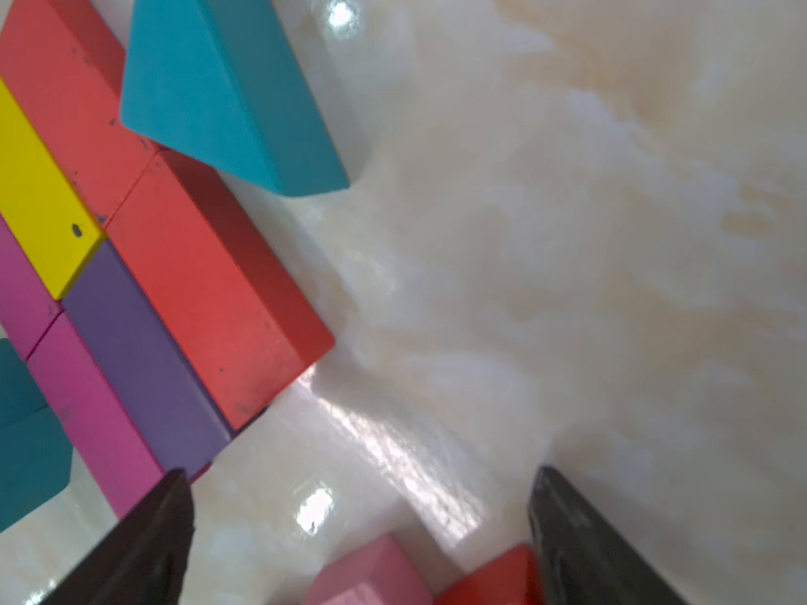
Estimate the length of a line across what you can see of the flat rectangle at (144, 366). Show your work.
Physical span: about 5.9 cm
Edge pixels: (82, 272), (208, 463)
Span in pixels = sqrt((208 - 82)^2 + (463 - 272)^2) = 229 px
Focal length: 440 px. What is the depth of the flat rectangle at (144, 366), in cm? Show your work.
Distance from the camera = focal length * physical span / span in pixels = 440 * 5.9 / 229 = 11.3 cm
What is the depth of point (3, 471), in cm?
13.8
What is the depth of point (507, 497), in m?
0.100
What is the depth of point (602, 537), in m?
0.071
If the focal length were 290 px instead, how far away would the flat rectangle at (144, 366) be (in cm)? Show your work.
Distance from the camera = focal length * physical span / span in pixels = 290 * 5.9 / 229 = 7.5 cm
